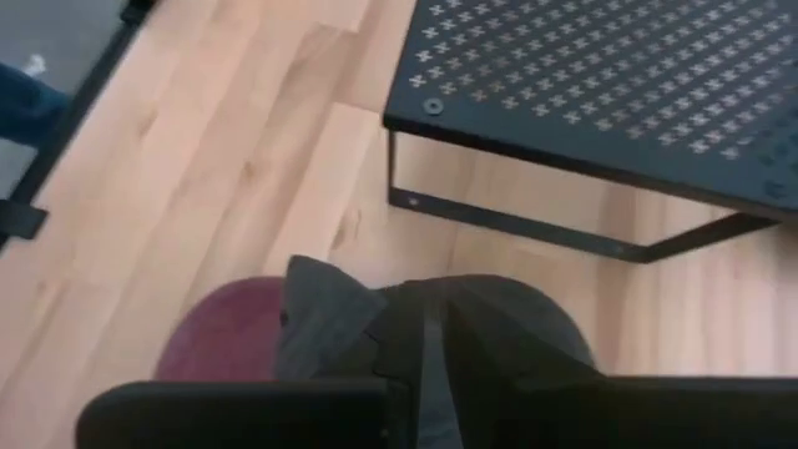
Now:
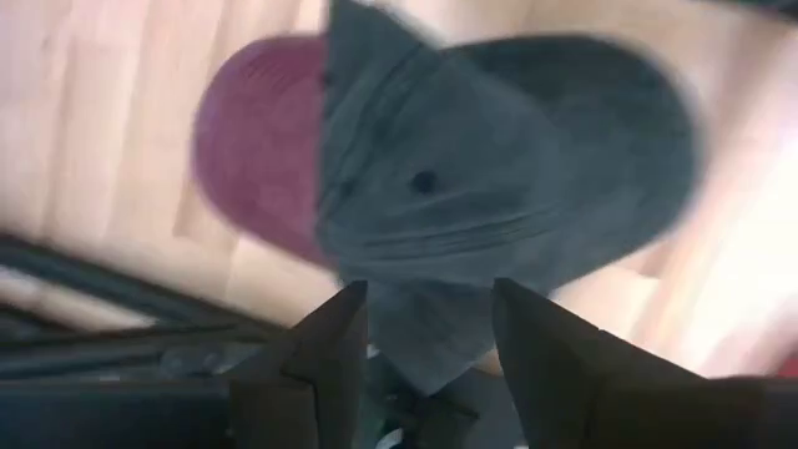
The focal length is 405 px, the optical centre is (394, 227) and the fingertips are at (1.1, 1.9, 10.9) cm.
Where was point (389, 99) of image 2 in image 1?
[334, 333]
